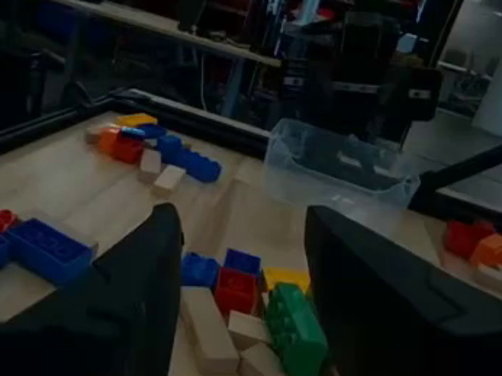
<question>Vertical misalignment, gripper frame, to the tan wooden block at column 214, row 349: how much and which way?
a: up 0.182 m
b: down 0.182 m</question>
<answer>b</answer>
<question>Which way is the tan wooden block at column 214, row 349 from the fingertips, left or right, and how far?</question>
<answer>Left 0.005 m</answer>
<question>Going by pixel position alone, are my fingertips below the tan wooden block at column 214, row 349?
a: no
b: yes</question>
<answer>a</answer>
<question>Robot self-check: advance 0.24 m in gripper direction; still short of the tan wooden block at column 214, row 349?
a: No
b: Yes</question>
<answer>a</answer>
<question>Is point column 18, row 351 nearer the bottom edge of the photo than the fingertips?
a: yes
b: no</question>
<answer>a</answer>
